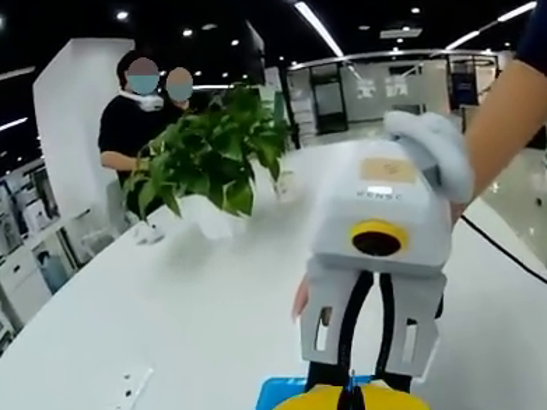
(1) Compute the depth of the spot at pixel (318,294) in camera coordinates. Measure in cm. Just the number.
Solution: 17.0
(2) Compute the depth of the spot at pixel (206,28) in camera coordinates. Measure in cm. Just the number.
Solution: 368.8
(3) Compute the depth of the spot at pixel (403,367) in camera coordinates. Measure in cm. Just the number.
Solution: 13.1
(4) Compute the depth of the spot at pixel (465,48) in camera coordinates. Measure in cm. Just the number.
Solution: 452.2
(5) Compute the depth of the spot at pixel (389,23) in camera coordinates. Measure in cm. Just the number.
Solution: 423.8
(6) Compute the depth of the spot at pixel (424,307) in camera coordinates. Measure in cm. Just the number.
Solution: 14.4
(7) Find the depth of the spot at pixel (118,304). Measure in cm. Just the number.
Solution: 54.5
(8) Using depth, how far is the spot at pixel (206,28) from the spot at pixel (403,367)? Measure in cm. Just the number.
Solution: 459.5
